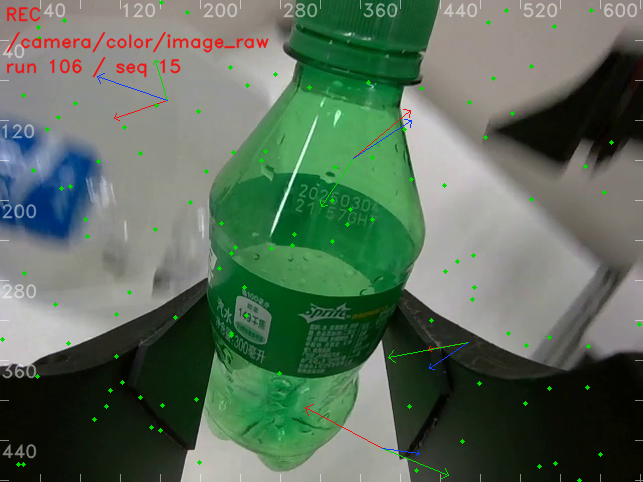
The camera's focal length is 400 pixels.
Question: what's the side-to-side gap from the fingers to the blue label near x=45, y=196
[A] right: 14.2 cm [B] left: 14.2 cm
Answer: [B]

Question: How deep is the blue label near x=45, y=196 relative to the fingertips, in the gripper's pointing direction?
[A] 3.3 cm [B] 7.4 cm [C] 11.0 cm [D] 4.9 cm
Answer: [B]

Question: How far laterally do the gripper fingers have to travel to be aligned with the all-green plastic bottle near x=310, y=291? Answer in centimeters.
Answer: right: 0.5 cm

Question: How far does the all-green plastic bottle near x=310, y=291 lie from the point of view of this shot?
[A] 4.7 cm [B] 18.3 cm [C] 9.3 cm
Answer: [C]

